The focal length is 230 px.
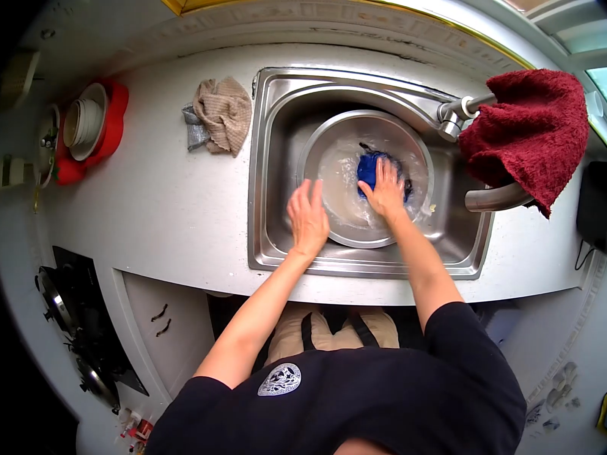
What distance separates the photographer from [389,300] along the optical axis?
505 mm

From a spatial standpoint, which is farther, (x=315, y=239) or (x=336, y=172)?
(x=336, y=172)

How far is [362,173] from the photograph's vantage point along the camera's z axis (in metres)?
0.590

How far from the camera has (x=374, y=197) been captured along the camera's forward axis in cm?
55.7

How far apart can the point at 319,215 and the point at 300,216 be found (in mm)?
39

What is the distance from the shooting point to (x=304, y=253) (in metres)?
0.456

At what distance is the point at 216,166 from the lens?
455 mm

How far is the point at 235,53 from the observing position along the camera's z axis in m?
0.389

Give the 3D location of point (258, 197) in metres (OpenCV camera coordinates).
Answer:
(-0.092, -0.061, 0.471)

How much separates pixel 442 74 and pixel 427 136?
17.7cm

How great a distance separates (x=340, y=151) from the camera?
1.955 feet

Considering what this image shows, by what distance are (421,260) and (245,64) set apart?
520mm

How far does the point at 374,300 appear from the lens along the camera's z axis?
0.503m

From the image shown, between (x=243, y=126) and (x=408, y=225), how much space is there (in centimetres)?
39.0

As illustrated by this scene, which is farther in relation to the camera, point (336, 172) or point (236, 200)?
point (336, 172)

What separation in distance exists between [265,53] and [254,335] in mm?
543

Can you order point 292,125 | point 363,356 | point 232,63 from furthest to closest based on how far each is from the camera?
point 292,125 → point 232,63 → point 363,356

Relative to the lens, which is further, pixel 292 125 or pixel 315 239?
pixel 292 125

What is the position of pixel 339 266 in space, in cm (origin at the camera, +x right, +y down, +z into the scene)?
(7.7, 8.5, 49.9)

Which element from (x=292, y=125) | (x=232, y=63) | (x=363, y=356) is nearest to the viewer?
(x=363, y=356)

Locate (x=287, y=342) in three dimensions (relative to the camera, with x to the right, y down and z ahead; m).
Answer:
(-0.044, 0.285, 0.528)

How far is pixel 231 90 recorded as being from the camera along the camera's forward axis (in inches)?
15.95

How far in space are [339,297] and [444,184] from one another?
0.443m
